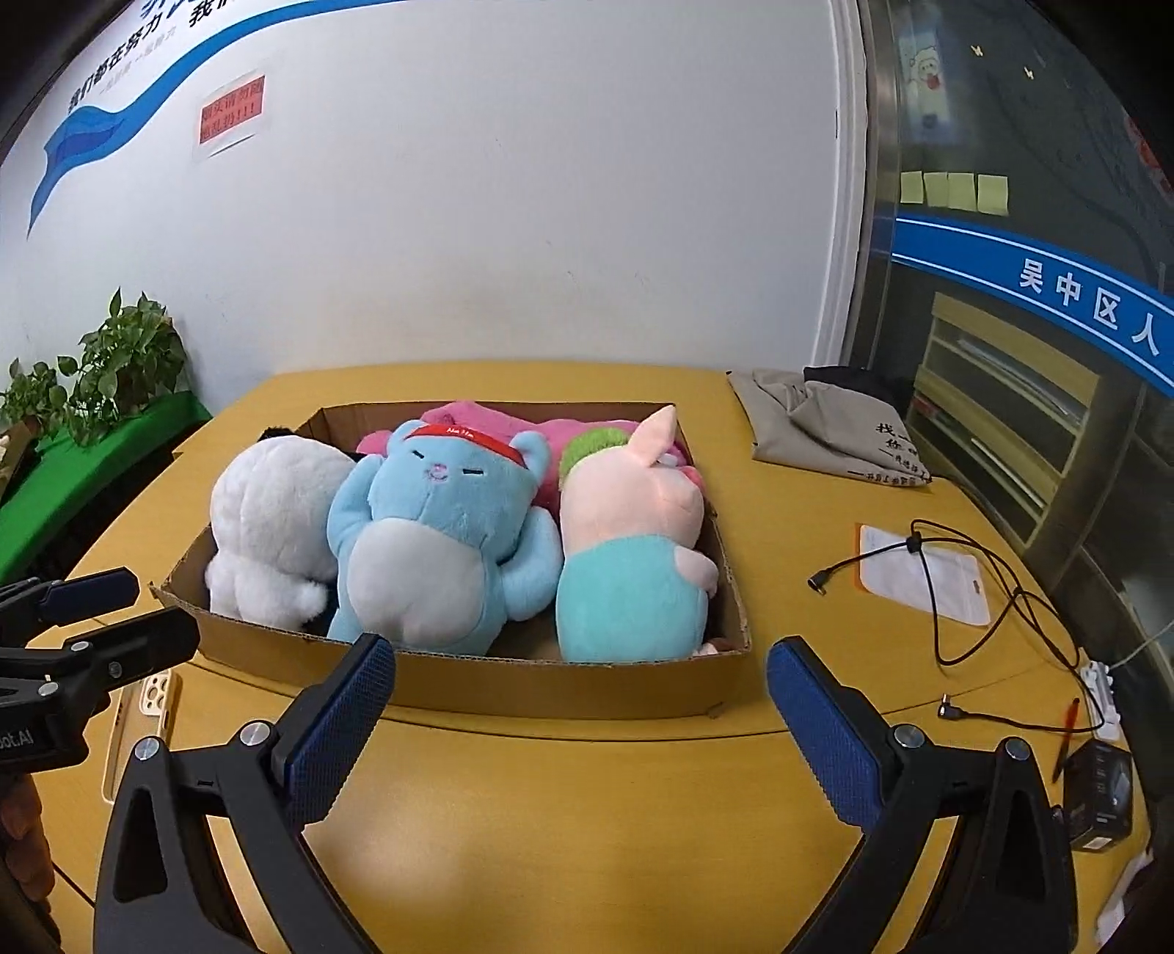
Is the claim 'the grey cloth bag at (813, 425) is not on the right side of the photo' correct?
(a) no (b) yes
a
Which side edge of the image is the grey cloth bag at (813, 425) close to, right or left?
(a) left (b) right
b
